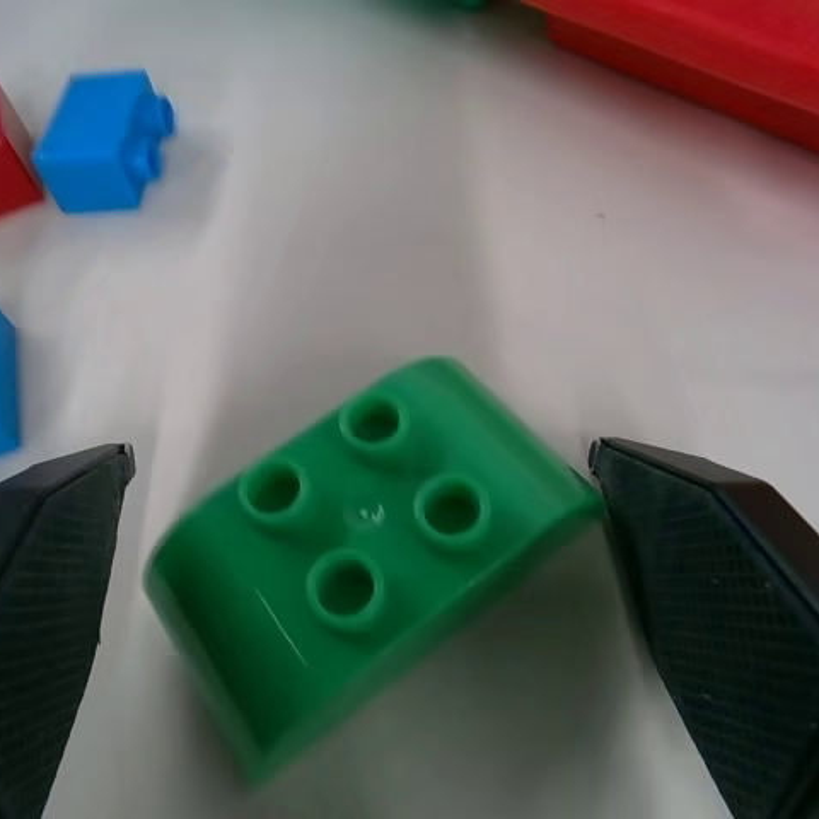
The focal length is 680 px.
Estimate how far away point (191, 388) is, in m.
0.128
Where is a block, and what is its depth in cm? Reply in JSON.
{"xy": [321, 570], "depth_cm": 8.0}
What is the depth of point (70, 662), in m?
0.077
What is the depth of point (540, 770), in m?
0.086
